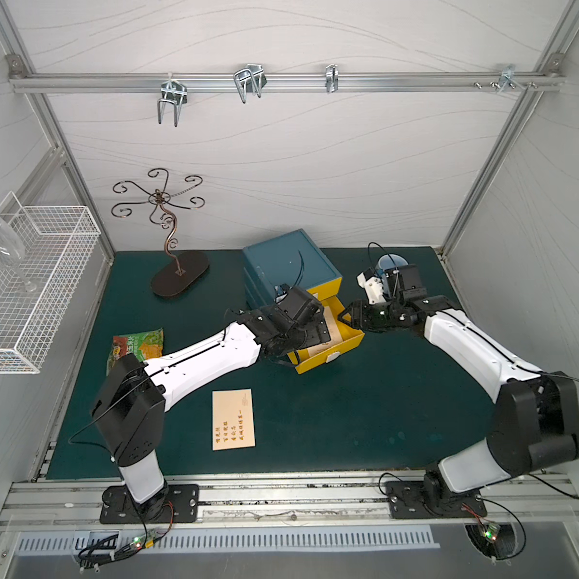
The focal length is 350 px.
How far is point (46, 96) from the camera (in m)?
0.858
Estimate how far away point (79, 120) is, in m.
0.913
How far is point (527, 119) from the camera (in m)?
0.894
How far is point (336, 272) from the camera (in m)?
0.887
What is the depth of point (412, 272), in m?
0.699
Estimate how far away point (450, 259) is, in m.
1.273
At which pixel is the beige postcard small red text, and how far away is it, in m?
(233, 426), 0.858 m
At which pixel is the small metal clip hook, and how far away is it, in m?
(331, 81), 0.797 m
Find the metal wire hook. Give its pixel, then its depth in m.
(253, 77), 0.769 m
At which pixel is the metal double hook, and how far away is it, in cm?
(174, 92), 79.8 cm
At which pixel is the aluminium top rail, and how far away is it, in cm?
(34, 83), 79.5 cm
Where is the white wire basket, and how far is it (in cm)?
(29, 271), 68.0 cm
